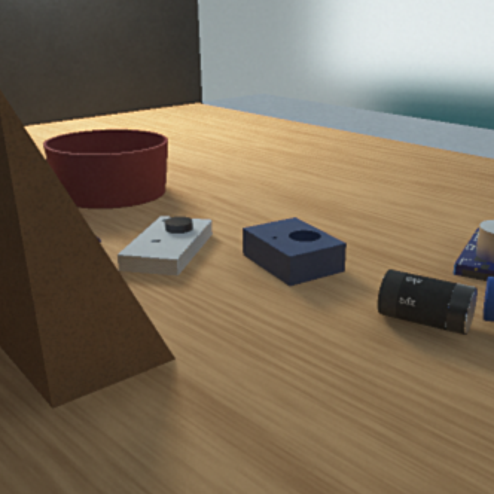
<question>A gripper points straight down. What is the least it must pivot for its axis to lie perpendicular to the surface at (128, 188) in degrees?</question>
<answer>83 deg</answer>
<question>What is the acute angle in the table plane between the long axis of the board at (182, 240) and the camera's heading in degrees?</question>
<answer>14 deg</answer>
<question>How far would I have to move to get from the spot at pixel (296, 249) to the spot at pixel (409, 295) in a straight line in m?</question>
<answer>0.11 m</answer>
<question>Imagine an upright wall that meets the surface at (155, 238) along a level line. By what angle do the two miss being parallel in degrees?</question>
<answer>90 deg</answer>
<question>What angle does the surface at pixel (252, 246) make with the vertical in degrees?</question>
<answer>0 deg</answer>
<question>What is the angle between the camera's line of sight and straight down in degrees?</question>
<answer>68 deg</answer>
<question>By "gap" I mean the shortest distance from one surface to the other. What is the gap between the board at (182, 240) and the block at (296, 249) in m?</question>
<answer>0.04 m</answer>
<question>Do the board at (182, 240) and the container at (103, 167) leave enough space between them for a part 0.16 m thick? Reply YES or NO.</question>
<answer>NO</answer>
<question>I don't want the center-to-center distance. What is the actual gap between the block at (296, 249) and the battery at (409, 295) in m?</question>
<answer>0.06 m</answer>
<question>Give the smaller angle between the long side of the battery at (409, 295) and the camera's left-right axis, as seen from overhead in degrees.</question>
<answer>32 deg</answer>
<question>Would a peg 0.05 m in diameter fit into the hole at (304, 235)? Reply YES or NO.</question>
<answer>NO</answer>
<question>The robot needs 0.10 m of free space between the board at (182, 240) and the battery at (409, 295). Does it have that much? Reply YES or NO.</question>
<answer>YES</answer>
